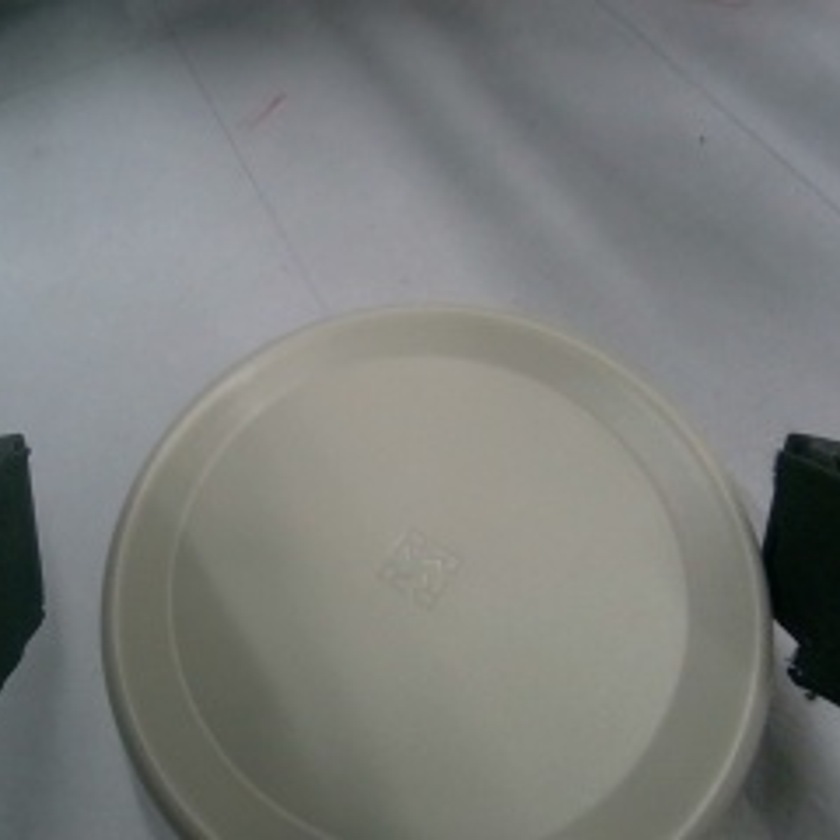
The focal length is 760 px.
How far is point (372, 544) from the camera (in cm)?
9.3
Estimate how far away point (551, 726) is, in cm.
7.3
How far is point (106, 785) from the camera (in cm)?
10.4
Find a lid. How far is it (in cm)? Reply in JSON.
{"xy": [439, 624], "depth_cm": 7.9}
